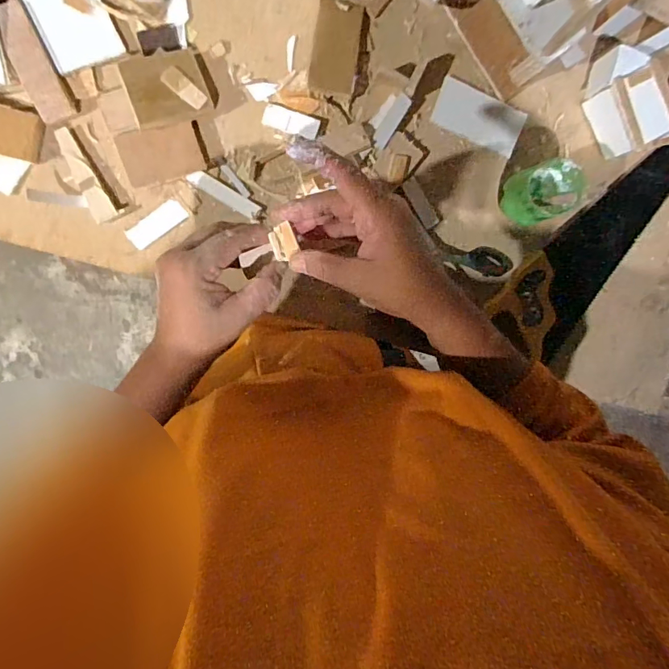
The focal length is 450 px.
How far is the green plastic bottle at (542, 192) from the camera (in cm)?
47.7
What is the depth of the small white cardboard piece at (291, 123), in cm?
47.4
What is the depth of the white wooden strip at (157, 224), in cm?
47.2
